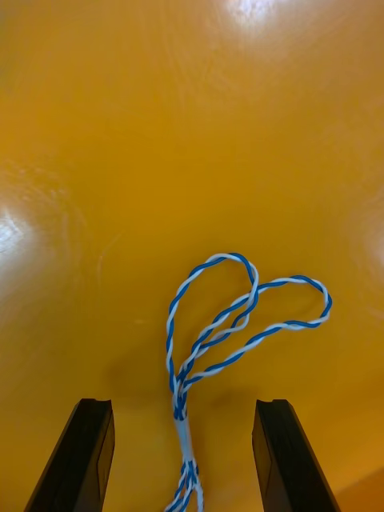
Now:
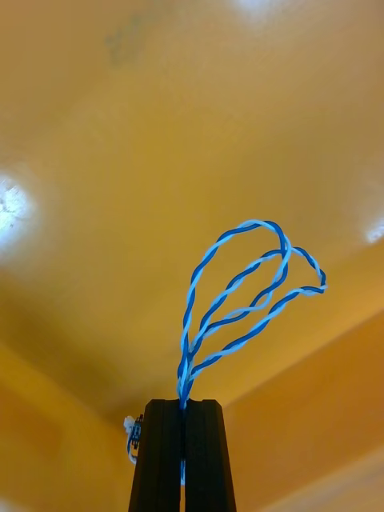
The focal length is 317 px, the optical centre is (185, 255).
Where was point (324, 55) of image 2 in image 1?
[343, 64]
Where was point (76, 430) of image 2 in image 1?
out of view
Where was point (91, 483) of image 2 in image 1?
out of view
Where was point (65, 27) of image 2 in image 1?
out of view
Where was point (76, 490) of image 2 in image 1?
out of view
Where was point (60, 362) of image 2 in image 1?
out of view
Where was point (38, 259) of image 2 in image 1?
out of view
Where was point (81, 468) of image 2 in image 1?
out of view
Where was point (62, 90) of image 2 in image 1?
out of view
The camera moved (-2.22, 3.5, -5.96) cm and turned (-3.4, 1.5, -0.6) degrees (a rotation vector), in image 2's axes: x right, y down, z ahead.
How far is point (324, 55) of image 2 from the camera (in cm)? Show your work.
In image 1: (343, 64)
Lens distortion: small
With the camera's turn undone = (343, 64) rotated by (3.4, -1.5, 0.6) degrees = (341, 42)
Shift in x = 341 − 324 = 17 px
Pixels from centre = 341 − 185 = 156 px
Depth = (focal length × move right − pixels from centre × move ahead) / shift = (317 × (-2.22) − 156 × (-5.96)) / 17 = (-703.74 − (-929.76)) / 17 = 226.02 / 17 = 13.3 cm
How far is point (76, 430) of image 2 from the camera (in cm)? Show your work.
In image 1: out of view, so can't triangulate
Depth by eye ≈ 19.4 cm
